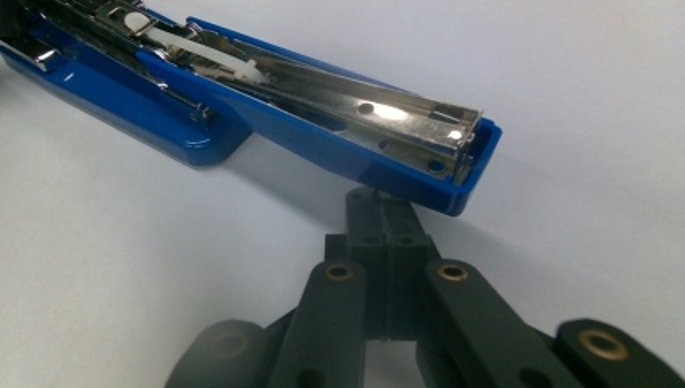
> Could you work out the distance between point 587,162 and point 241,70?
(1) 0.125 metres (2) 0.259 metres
1
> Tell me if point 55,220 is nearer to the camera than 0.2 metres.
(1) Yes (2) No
1
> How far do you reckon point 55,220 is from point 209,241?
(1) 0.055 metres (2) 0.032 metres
1
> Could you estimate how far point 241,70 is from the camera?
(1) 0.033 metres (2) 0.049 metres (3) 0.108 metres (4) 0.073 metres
3
